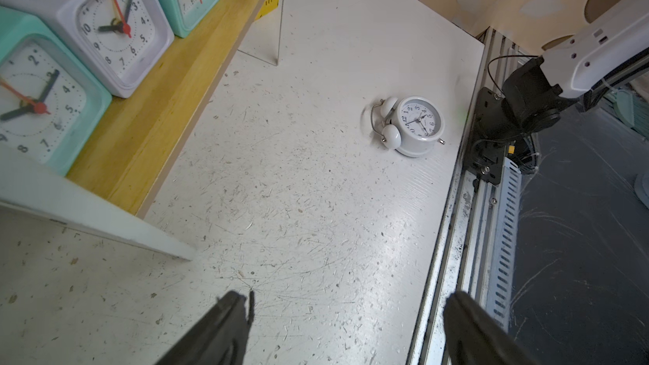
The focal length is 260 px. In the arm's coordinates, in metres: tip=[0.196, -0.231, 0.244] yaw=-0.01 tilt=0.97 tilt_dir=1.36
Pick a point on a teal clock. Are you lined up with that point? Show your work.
Teal clock: at (40, 99)
Where the gripper would land, going straight down: (289, 302)
Offset right in the picture ≈ -0.149 m
Offset up in the picture ≈ 0.086 m
Picture right, in the arm's axes = (cos(yaw), sin(yaw)) = (cos(-0.01), sin(-0.01)) = (1.000, -0.010)
Picture up, in the arm's axes = (-sin(yaw), cos(yaw)) = (0.010, 1.000)
Move = offset right * picture right + offset up * picture up = -0.149 * (1.000, -0.010) + 0.086 * (0.010, 1.000) = (-0.148, 0.087) m
Target = tip + move = (0.196, -0.231) + (-0.148, 0.087) = (0.048, -0.144) m
Distance to move = sqrt((-0.148)^2 + 0.087^2) = 0.172 m
Lined up (within 0.02 m)? 0.172 >= 0.02, so no
